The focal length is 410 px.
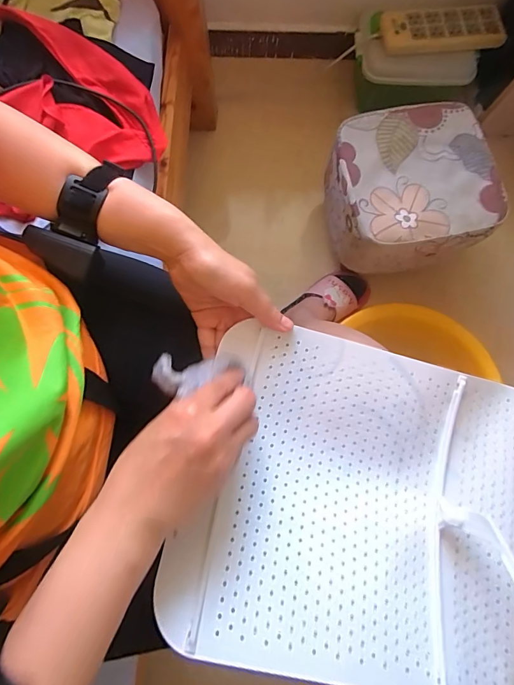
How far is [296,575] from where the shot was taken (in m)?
0.390

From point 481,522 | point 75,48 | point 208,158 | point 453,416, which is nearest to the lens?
point 481,522

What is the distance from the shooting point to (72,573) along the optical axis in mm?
289

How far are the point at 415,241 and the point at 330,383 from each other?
1.253ft

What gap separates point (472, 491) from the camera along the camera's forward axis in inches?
17.22

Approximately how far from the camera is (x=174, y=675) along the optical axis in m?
0.977

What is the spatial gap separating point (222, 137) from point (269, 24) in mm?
292

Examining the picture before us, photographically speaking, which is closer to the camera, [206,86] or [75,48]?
[75,48]

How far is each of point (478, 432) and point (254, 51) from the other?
101.4 centimetres

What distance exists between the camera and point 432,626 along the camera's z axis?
40.4 cm

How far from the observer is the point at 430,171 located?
26.61 inches

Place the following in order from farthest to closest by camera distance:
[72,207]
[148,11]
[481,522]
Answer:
1. [148,11]
2. [481,522]
3. [72,207]

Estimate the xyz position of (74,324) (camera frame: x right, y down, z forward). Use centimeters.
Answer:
(-16.0, -2.2, 36.4)

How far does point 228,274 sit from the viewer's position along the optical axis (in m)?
0.360

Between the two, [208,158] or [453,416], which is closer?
[453,416]

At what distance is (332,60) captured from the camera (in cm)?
93.8

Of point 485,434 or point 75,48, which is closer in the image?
point 485,434

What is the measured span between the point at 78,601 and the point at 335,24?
112.4cm

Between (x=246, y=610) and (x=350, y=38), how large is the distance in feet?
3.686

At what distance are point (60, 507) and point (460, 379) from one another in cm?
38.0

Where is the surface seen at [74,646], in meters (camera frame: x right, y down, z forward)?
(-0.105, 0.169, 0.278)

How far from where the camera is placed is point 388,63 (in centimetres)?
80.7

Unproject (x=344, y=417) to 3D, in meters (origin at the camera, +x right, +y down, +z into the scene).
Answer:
(0.087, 0.065, 0.423)
